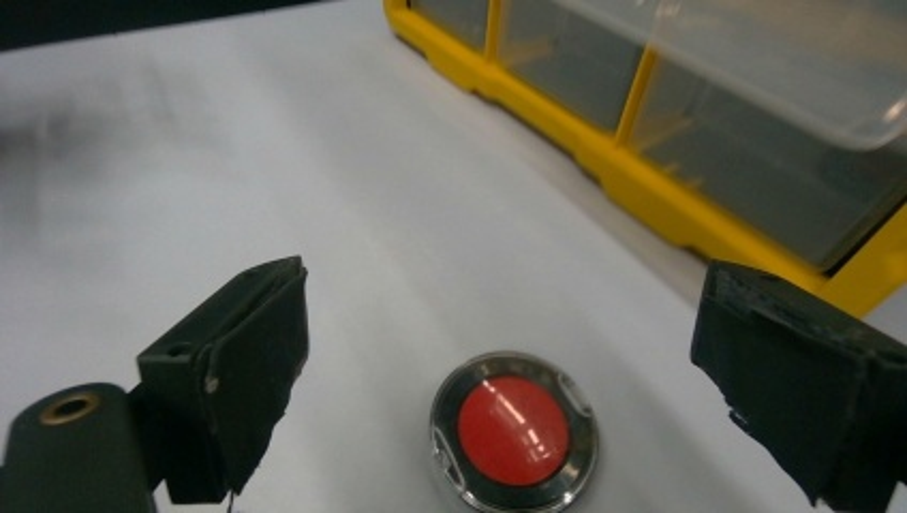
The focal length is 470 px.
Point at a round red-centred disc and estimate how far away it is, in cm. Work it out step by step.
Pixel: (512, 422)
Endpoints: (458, 430), (567, 430)
Apparent span = 567 − 458 = 109 px
Actual span ≈ 3.9 cm
Distance = focal length × actual span / apparent span = 470 × 3.9 / 109 = 16.8 cm
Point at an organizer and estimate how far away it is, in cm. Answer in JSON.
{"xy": [721, 103], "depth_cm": 20.5}
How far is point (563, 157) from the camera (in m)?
0.30
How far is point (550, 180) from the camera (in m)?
0.28
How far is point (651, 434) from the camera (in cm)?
17.6
